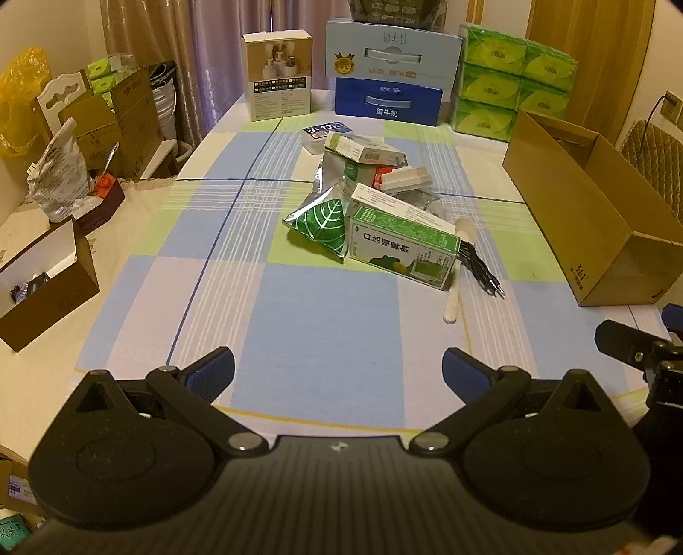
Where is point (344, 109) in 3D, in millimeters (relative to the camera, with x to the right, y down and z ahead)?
(10, -353, 625)

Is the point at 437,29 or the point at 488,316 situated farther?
the point at 437,29

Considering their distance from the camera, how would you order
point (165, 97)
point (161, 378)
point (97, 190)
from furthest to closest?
point (165, 97) > point (97, 190) > point (161, 378)

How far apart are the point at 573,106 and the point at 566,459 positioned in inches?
43.02

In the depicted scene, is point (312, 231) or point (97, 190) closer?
point (312, 231)

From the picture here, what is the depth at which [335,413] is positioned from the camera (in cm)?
24.6

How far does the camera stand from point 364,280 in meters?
0.342

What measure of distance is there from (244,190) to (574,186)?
0.465 metres

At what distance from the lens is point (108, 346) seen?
267 millimetres

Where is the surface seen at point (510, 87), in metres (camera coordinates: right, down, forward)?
(0.356, -0.387, 0.512)

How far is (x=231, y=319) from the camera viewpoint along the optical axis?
302mm

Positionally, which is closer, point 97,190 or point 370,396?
point 370,396

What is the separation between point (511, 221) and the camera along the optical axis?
42.9cm

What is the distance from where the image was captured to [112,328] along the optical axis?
11.06 inches

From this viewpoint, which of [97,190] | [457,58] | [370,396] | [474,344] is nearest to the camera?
[370,396]

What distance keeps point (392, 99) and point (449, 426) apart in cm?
66.9

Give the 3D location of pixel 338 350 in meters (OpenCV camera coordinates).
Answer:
(-0.001, 0.071, 0.286)

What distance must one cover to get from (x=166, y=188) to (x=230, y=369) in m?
0.990

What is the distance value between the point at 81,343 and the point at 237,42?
150.6 cm

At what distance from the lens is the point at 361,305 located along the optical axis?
32.1 cm

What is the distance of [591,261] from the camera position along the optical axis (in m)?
0.301

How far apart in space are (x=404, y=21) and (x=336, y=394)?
0.642 meters

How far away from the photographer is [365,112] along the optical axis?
623mm
